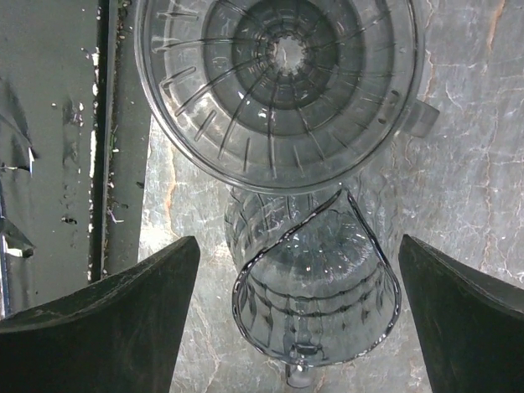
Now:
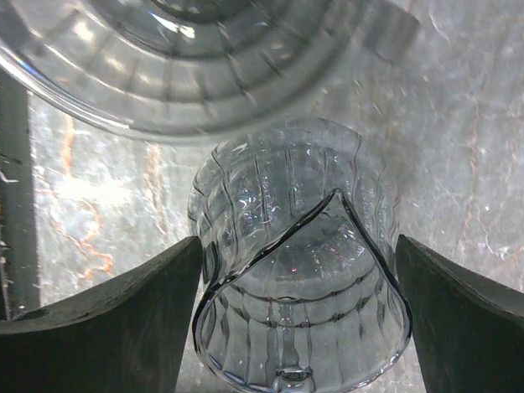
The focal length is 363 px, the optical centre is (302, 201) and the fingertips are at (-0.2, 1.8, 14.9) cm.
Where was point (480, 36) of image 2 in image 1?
[486, 104]
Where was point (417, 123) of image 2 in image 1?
[440, 170]
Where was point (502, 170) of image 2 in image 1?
[513, 206]
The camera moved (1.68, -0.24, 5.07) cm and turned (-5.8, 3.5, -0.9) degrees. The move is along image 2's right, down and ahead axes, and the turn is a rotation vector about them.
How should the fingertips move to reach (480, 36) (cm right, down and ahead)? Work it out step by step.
Match in image 1: (486, 104)
Lens distortion: small
With the camera's turn undone = (486, 104) rotated by (5.8, -3.5, 0.9) degrees = (466, 70)
Shift in y = 70 - 36 = 34 px
Pixels from centre = 70 - 201 = -131 px
Depth = (focal length × move down - pixels from centre × move ahead) / shift = (363 × (-0.24) - (-131) × 5.07) / 34 = (-87.12 - (-664.17)) / 34 = 577.05 / 34 = 17.0 cm
Right of the camera ≈ 8.4 cm
Down from the camera ≈ -7.9 cm
From the fingertips = (right, down, depth) - fingertips = (8.4, -7.9, 17.0) - (-0.2, 1.8, 14.9) = (8.6, -9.7, 2.1) cm
If I closed now, would that point be between the fingertips? no
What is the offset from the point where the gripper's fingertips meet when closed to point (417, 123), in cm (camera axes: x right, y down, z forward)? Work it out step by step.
Match in image 1: (440, 170)
Lens distortion: small
With the camera's turn undone = (440, 170) rotated by (5.8, -3.5, 0.9) degrees = (418, 136)
Shift in y = 136 - 123 = 13 px
Pixels from centre = 136 - 201 = -65 px
Depth = (focal length × move down - pixels from centre × move ahead) / shift = (363 × (-0.24) - (-65) × 5.07) / 13 = (-87.12 - (-329.55)) / 13 = 242.43 / 13 = 18.6 cm
Right of the camera = (x - centre x) × depth / focal length = (417 - 302) × 18.6 / 363 = 5.9 cm
Down from the camera = (y - centre y) × depth / focal length = (123 - 201) × 18.6 / 363 = -4.0 cm
From the fingertips = (right, down, depth) - fingertips = (5.9, -4.0, 18.6) - (-0.2, 1.8, 14.9) = (6.1, -5.8, 3.7) cm
If I closed now, would that point be between the fingertips? no
